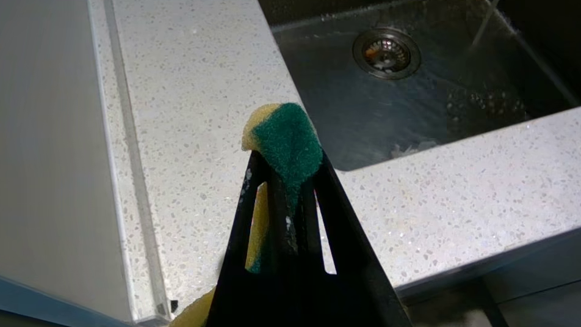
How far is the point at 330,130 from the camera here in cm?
64.5

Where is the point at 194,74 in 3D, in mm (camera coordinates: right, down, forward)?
(-97, -90, 390)

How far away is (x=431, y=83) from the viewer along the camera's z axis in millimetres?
708

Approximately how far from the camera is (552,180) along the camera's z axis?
1.200 feet

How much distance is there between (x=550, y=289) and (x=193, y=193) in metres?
0.92

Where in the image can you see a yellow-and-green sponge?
(288, 139)

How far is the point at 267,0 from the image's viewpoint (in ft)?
2.19

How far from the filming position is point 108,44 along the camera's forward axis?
1.119 feet

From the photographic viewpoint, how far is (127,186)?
0.938 ft

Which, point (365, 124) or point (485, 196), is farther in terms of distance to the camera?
point (365, 124)

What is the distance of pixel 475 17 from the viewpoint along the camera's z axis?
782 millimetres

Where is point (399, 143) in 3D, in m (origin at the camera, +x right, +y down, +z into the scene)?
(0.170, -0.032, 0.647)

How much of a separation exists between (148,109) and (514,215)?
335 mm

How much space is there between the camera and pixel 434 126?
0.67m

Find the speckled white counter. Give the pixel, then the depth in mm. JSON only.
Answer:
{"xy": [191, 65], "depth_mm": 394}

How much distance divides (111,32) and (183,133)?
0.12m

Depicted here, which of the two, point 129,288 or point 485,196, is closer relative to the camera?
point 129,288

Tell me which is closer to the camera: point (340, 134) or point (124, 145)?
point (124, 145)

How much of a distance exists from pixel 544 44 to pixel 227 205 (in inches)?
25.48
